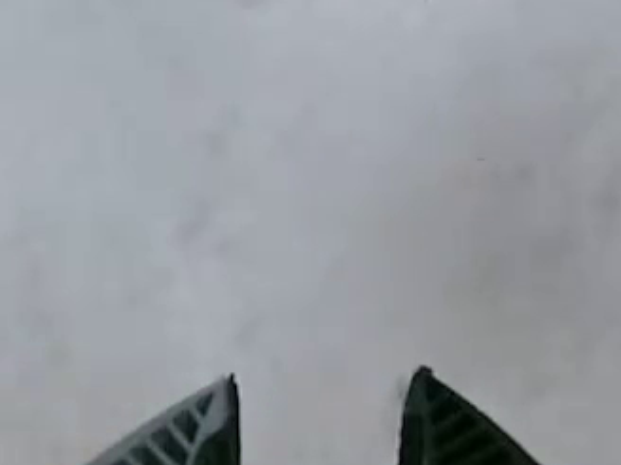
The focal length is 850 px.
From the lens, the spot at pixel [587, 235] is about 16.3 cm away.
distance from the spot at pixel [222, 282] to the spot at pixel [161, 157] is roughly 3.7 cm
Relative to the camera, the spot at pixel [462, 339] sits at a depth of 16.3 cm.
